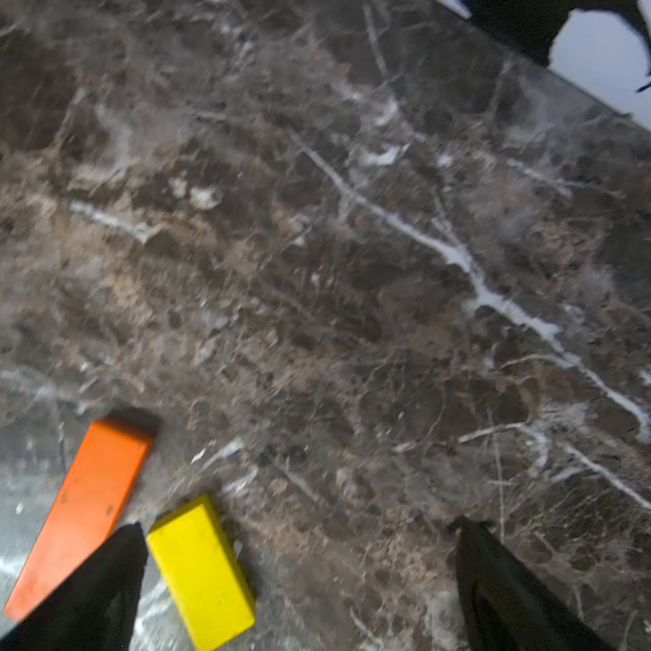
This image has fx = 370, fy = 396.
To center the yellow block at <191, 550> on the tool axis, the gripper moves 5.0 cm left and 7.8 cm down.
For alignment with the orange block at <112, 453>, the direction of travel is left.
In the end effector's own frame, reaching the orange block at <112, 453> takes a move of 8.8 cm left, 3.7 cm down and 6.9 cm forward.
